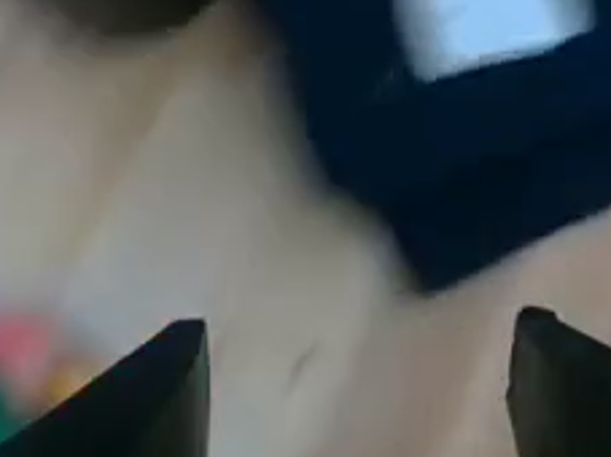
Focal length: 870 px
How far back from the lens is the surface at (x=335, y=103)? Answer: 270 millimeters
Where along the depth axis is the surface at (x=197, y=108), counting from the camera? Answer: 295 millimeters
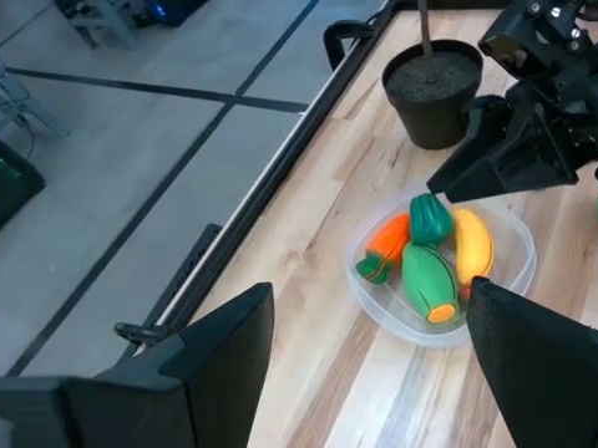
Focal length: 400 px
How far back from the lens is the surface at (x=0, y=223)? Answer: 2385 millimeters
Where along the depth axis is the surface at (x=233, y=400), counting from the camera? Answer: 77 millimeters
